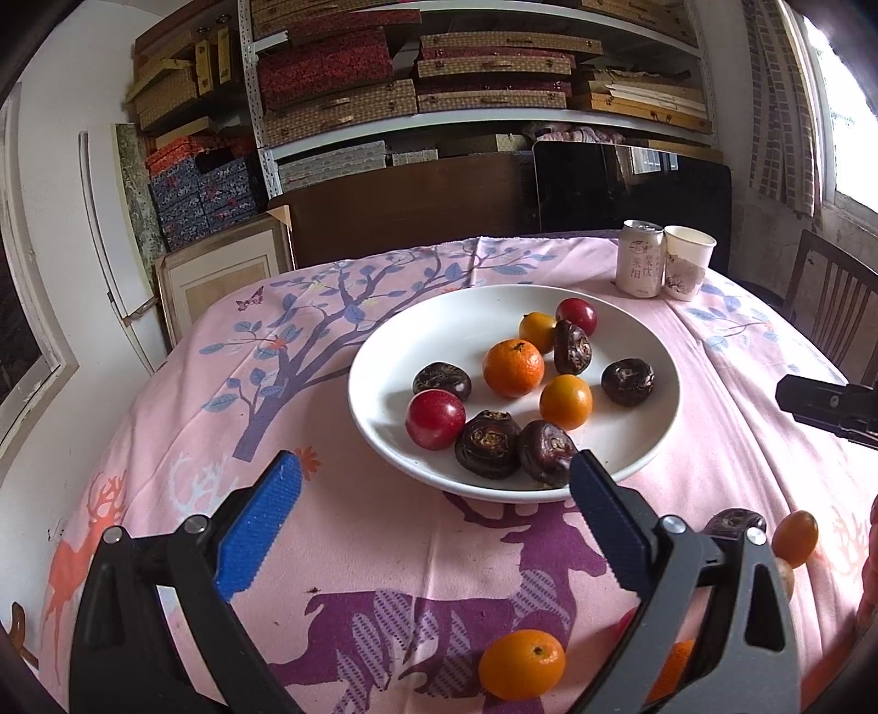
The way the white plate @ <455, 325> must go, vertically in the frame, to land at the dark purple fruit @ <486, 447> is down.
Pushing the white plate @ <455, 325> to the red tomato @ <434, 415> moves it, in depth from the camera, closer
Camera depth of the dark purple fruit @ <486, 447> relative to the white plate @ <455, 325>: closer.
